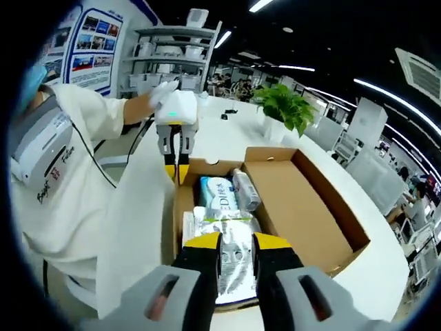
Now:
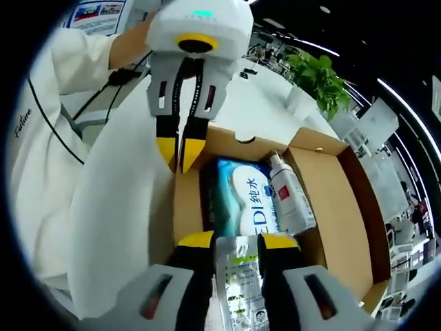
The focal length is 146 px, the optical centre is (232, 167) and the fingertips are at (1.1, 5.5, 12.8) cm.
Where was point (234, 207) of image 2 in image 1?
[209, 197]
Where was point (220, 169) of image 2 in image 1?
[201, 181]
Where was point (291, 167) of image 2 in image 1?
[246, 173]
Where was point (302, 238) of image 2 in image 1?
[257, 214]
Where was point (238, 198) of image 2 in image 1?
[211, 193]
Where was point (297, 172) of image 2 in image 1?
[249, 175]
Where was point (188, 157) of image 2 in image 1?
[181, 174]
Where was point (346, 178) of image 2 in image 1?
[301, 174]
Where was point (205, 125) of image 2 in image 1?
[187, 157]
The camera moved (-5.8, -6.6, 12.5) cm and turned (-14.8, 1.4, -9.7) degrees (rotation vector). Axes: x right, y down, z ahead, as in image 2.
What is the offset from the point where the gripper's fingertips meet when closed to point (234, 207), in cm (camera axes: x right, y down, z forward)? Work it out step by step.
Same point in image 1: (209, 197)
Lens distortion: small
With the camera's turn undone = (209, 197) rotated by (14.8, -1.4, 9.7) degrees = (204, 155)
Shift in y = 155 - 207 = -52 px
Pixels from centre = 155 - 167 = -12 px
Depth = (focal length × move down - pixels from centre × move ahead) / shift = (146 × (-6.6) - (-12) × 12.5) / (-52) = (-963.6 - (-150)) / (-52) = -813.6 / (-52) = 15.6 cm
Right of the camera = (x - centre x) × depth / focal length = (234 - 232) × 15.6 / 146 = 0.2 cm
Down from the camera = (y - centre y) × depth / focal length = (207 - 167) × 15.6 / 146 = 4.3 cm
Offset = (right, down, depth) - fingertips = (0.2, 4.3, 15.6) - (1.1, 5.5, 12.8) = (-0.9, -1.2, 2.8) cm
Would closing now pinch that exact spot? no
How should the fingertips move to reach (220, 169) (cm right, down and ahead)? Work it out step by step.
Same point in image 1: (201, 181)
Lens distortion: small
With the camera's turn undone = (201, 181) rotated by (14.8, -1.4, 9.7) degrees = (198, 137)
Shift in y = 137 - 169 = -32 px
Pixels from centre = 137 - 167 = -30 px
Depth = (focal length × move down - pixels from centre × move ahead) / shift = (146 × (-6.6) - (-30) × 12.5) / (-32) = (-963.6 - (-375)) / (-32) = -588.6 / (-32) = 18.4 cm
Right of the camera = (x - centre x) × depth / focal length = (220 - 232) × 18.4 / 146 = -1.5 cm
Down from the camera = (y - centre y) × depth / focal length = (169 - 167) × 18.4 / 146 = 0.3 cm
Offset = (right, down, depth) - fingertips = (-1.5, 0.3, 18.4) - (1.1, 5.5, 12.8) = (-2.6, -5.2, 5.6) cm
Would closing now pinch that exact spot? no
